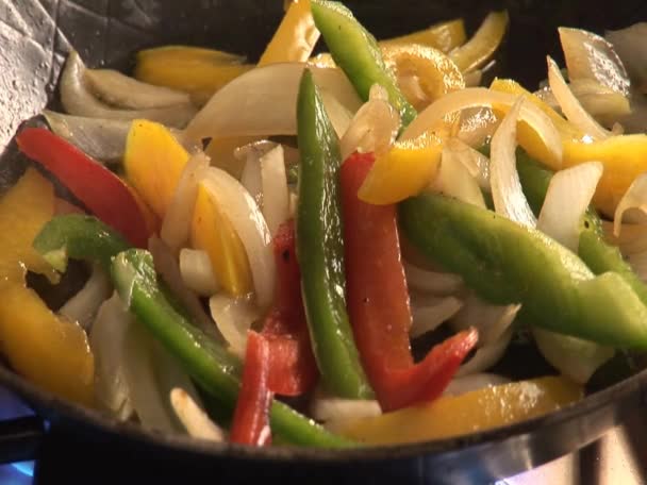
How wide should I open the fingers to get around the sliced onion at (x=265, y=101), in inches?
0.8 inches
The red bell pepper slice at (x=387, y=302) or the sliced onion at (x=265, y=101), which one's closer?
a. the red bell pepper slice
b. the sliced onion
a
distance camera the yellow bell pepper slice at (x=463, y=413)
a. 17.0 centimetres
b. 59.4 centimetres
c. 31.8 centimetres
c
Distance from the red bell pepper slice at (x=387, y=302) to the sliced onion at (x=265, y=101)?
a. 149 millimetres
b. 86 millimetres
b
